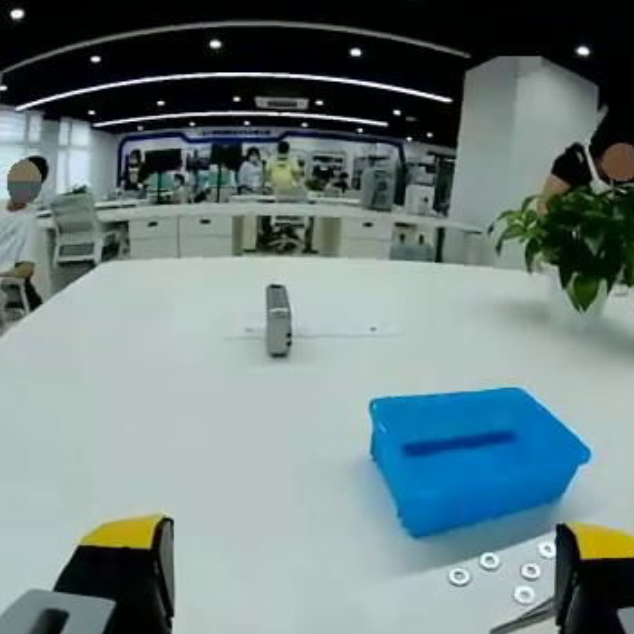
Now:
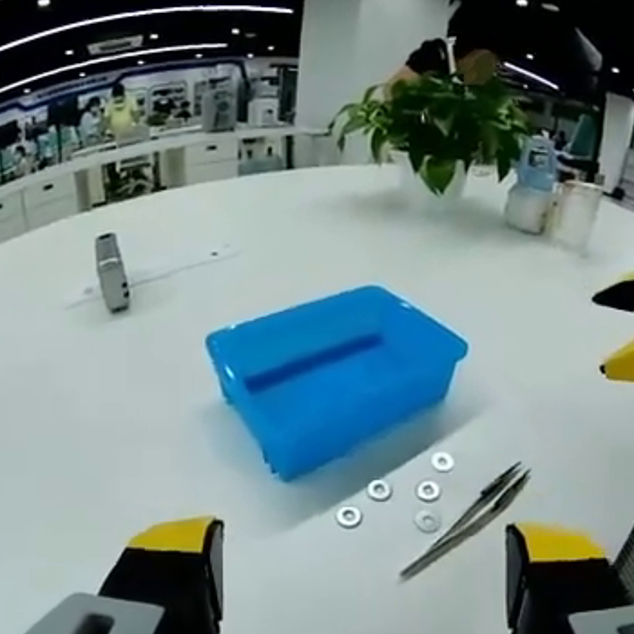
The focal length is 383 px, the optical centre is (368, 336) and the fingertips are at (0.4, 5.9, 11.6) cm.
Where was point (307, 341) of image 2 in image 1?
[453, 425]
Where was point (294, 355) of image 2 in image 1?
[440, 435]
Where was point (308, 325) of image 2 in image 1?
[456, 411]
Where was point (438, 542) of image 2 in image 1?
[529, 613]
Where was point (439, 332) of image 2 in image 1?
[568, 437]
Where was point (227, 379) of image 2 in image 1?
[376, 441]
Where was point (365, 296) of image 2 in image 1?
[508, 396]
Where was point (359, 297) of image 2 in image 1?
[503, 396]
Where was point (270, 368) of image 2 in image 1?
[416, 441]
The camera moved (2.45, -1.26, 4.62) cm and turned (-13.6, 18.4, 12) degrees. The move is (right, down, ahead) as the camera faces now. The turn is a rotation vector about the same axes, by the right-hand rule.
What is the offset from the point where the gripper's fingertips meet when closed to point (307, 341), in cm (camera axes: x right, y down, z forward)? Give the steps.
Match in image 1: (453, 425)
Lens distortion: too large to triangulate
Depth ≈ 32.8 cm
Right of the camera = (x - centre x) · depth / focal length = (307 - 368) · 32.8 / 383 = -5.2 cm
Down from the camera = (y - centre y) · depth / focal length = (341 - 336) · 32.8 / 383 = 0.4 cm
From the fingertips = (right, down, depth) - fingertips = (-5.2, 0.4, 32.8) - (0.4, 5.9, 11.6) = (-5.6, -5.5, 21.2) cm
Between the fingers? no
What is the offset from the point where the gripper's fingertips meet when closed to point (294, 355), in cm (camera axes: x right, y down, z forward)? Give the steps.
Match in image 1: (440, 435)
Lens distortion: too large to triangulate
Depth ≈ 32.5 cm
Right of the camera = (x - centre x) · depth / focal length = (294 - 368) · 32.5 / 383 = -6.3 cm
Down from the camera = (y - centre y) · depth / focal length = (355 - 336) · 32.5 / 383 = 1.6 cm
From the fingertips = (right, down, depth) - fingertips = (-6.3, 1.6, 32.5) - (0.4, 5.9, 11.6) = (-6.7, -4.3, 20.9) cm
Between the fingers? no
